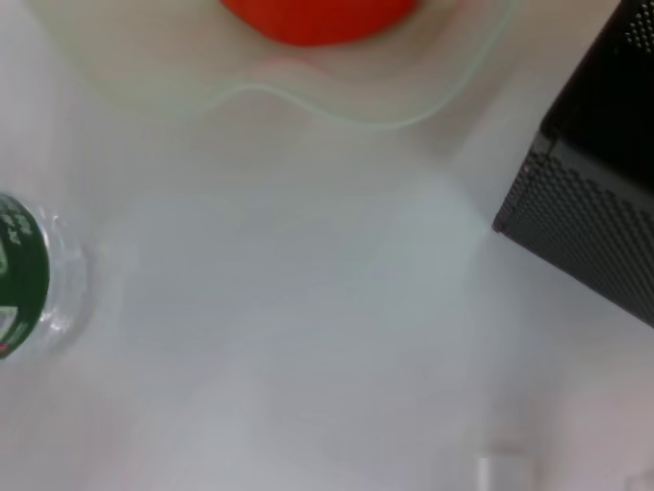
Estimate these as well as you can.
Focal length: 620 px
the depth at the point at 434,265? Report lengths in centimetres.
Maybe 20.4 centimetres.

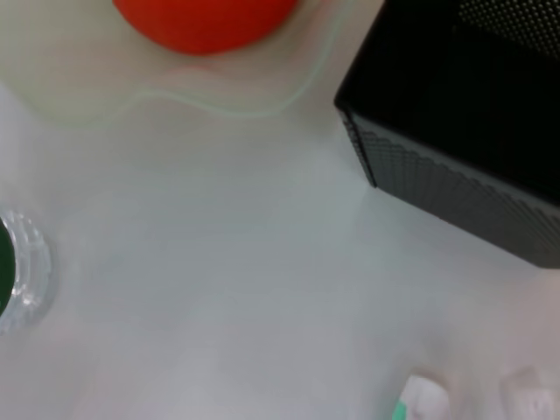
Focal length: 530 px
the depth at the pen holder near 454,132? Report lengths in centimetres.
Maybe 20.3 centimetres.

